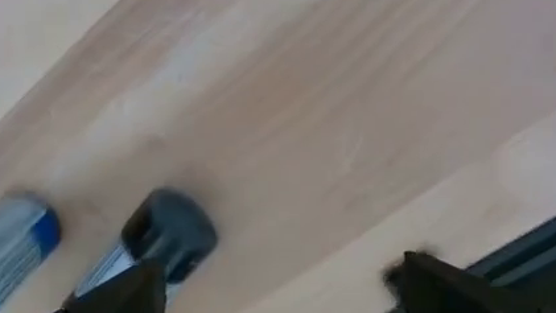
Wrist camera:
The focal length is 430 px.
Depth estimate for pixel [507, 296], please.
8.0 centimetres
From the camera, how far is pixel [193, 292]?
21.8 centimetres
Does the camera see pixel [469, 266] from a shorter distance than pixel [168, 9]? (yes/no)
no
